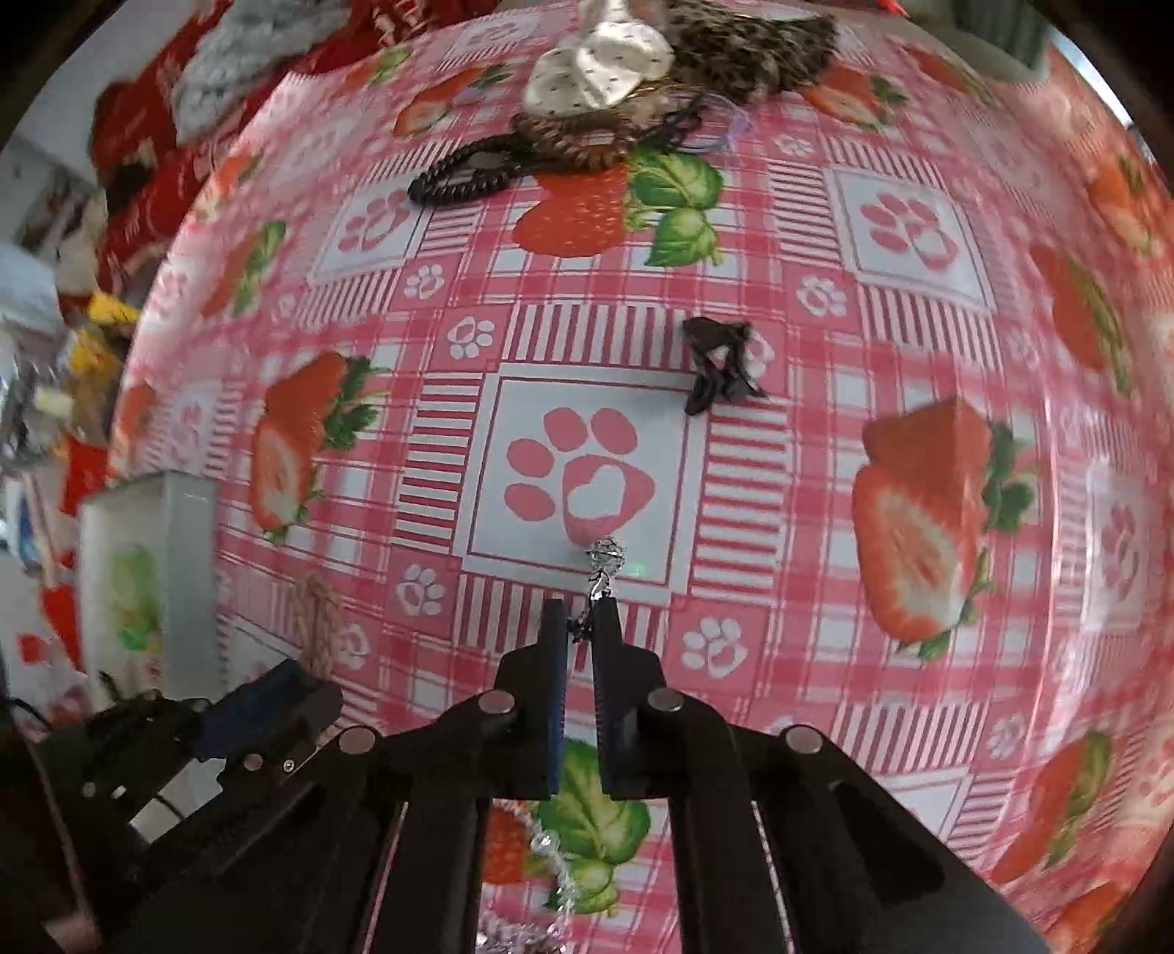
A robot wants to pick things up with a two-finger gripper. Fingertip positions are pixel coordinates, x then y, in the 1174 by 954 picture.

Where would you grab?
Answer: [[653, 360], [784, 362]]

